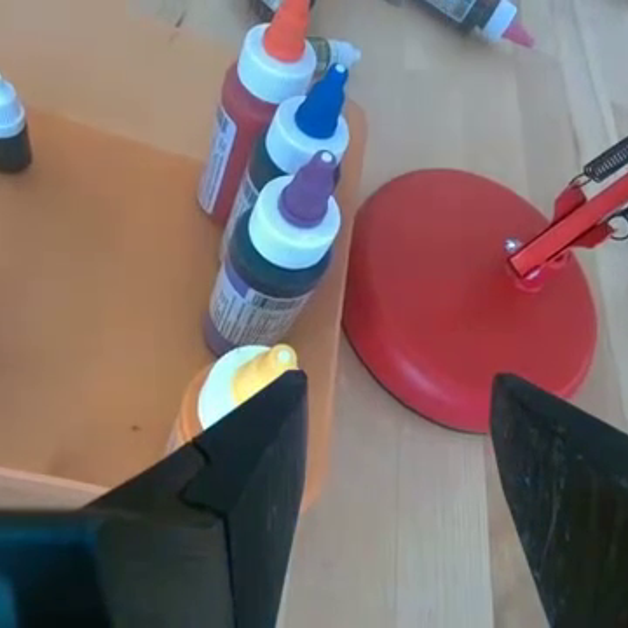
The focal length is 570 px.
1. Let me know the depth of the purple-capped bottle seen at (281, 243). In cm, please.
About 17.2 cm.
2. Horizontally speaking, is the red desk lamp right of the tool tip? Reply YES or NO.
YES.
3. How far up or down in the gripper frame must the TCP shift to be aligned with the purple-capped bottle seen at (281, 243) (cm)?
Up by 1.5 cm.
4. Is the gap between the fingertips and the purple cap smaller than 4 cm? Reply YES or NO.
NO.
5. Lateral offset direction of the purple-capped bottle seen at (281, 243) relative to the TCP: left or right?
Left.
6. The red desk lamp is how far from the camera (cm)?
About 27.8 cm.
